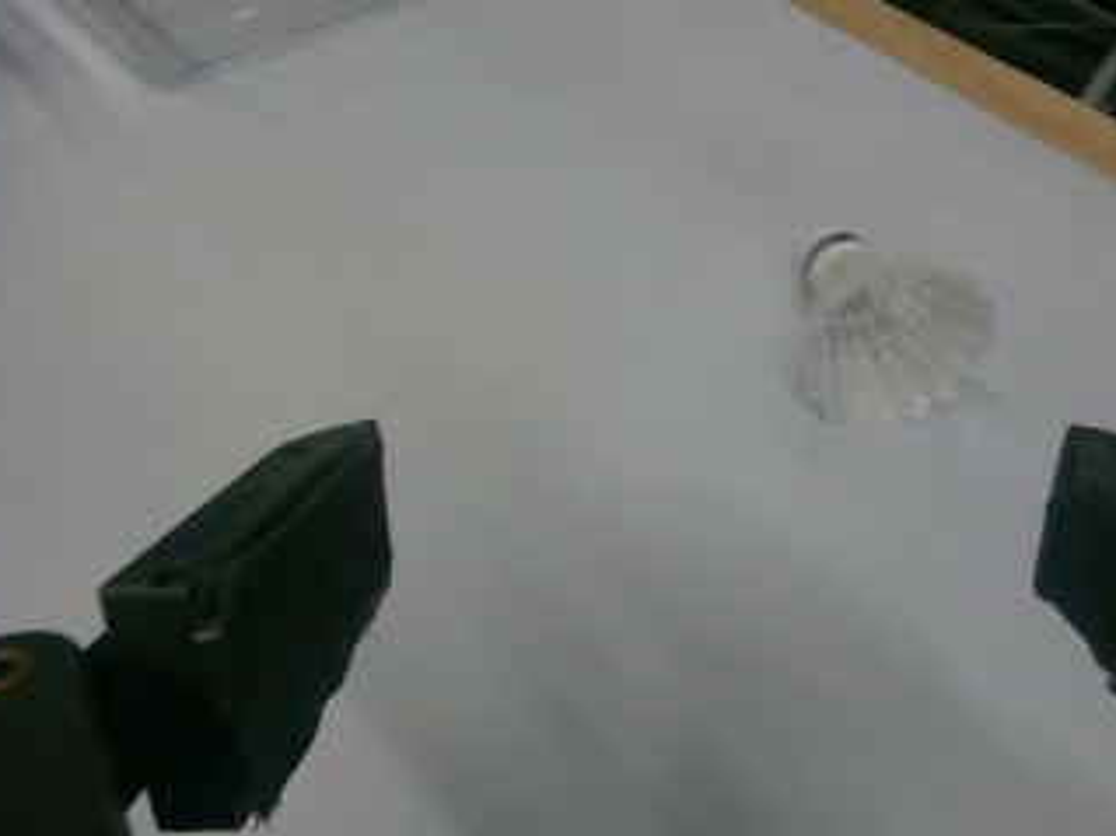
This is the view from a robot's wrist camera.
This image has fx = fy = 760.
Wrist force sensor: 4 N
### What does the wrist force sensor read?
4 N

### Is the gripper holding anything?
No, it's empty.

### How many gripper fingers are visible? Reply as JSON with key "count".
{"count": 2}

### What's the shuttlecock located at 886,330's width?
68 mm

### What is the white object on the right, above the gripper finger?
It is a shuttlecock.

